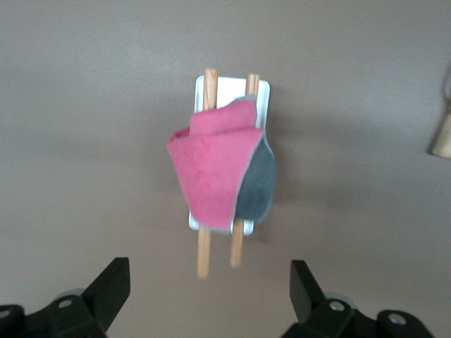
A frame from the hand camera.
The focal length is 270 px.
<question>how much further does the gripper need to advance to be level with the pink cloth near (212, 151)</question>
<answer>0.130 m.</answer>
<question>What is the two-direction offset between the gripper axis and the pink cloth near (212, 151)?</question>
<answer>Left 0.006 m / up 0.073 m.</answer>
